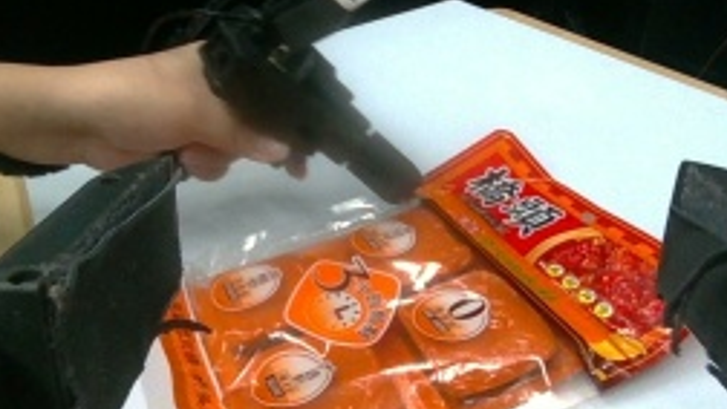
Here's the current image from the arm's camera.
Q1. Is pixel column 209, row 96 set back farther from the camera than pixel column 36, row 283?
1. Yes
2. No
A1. 1.

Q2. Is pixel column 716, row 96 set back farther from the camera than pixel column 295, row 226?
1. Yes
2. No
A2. 1.

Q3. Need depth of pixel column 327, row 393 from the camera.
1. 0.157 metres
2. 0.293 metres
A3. 2.

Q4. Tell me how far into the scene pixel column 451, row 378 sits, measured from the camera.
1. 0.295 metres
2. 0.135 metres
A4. 1.

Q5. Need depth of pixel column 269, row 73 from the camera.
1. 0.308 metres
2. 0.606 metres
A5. 1.

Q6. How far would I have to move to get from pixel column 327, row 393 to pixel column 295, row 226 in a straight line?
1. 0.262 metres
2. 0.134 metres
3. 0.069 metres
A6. 2.

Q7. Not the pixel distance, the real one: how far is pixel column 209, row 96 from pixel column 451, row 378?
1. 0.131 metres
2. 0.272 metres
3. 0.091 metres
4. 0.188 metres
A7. 4.

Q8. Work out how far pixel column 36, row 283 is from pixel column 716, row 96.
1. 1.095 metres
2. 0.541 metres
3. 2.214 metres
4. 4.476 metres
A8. 2.

